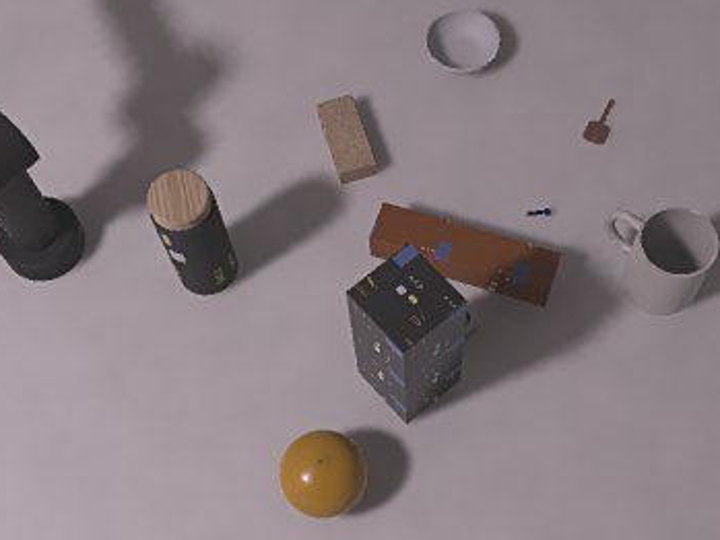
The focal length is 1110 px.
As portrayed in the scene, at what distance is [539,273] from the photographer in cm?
106.5

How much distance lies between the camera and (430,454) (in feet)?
3.391

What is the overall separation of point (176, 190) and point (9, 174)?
145mm

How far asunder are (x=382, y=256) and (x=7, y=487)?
0.424 m

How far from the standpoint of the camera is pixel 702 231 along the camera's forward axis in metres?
1.042

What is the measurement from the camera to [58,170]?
1.191m

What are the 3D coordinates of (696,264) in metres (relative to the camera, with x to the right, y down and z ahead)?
(0.330, -0.005, 1.082)

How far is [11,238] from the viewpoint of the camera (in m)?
1.096

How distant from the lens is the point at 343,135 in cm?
116.3

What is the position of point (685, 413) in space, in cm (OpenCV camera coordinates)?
(30.9, 13.6, 103.7)

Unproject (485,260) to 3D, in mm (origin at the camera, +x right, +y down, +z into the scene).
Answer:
(122, -9, 1074)

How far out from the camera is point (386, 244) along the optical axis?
1.090 metres

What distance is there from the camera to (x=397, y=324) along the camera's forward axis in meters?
0.888

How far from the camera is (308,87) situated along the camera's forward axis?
1.219 m
